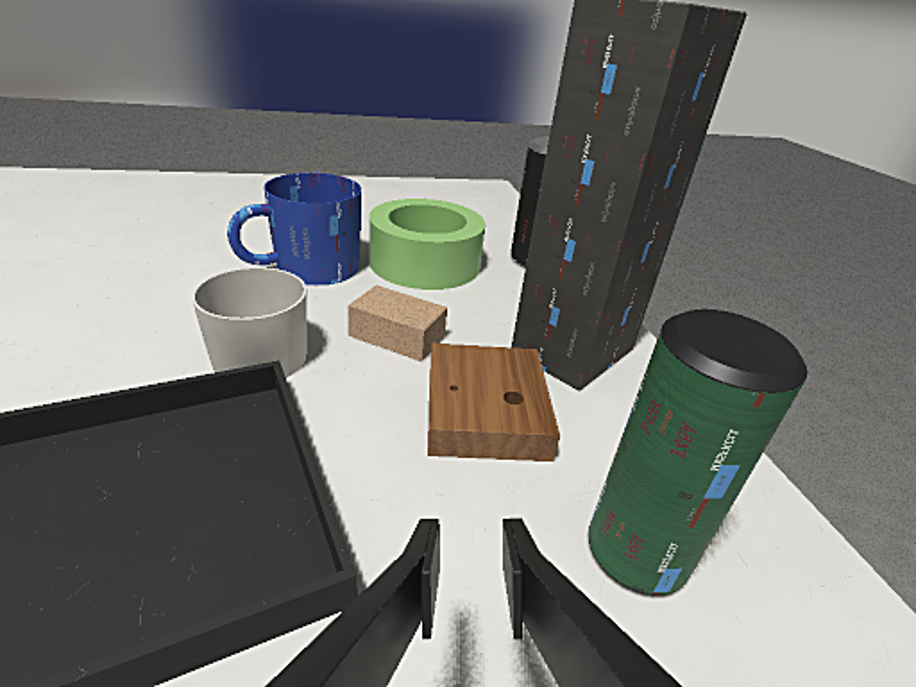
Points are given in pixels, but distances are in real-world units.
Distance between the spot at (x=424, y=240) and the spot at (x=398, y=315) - 10.3 centimeters
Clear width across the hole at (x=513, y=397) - 1.3 centimeters
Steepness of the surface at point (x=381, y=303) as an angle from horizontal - 0 deg
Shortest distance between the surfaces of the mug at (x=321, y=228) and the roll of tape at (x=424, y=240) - 0.8 centimeters
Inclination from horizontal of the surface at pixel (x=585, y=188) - 90 deg
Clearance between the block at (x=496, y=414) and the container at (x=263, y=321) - 8.9 centimeters
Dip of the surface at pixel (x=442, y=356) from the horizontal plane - 0 deg
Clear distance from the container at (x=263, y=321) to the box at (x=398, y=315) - 3.3 centimeters
